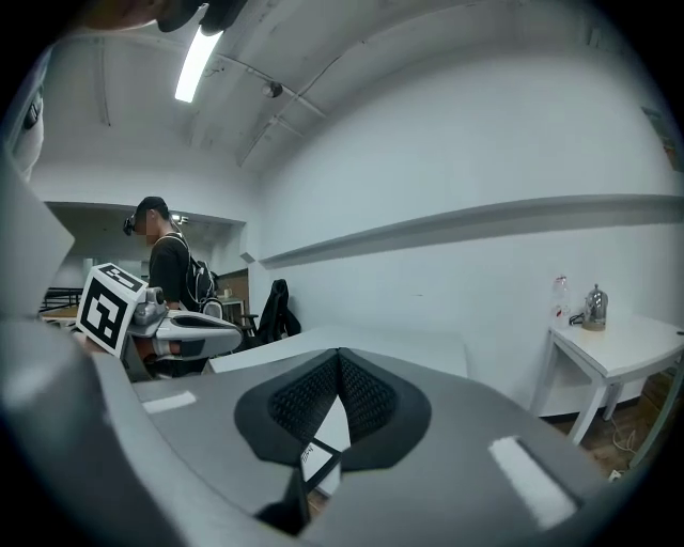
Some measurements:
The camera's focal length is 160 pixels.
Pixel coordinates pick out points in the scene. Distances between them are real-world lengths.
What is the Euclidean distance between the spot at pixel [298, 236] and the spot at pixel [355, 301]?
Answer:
89.2 cm
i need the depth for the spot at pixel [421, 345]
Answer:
74.7 cm
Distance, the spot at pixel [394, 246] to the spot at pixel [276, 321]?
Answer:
136.3 cm
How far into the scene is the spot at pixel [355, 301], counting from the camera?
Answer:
134.8 cm
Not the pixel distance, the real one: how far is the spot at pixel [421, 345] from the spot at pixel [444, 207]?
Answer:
76.3 cm
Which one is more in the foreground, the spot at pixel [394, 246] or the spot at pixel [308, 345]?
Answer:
the spot at pixel [308, 345]
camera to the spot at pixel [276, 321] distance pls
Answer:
159.1 cm
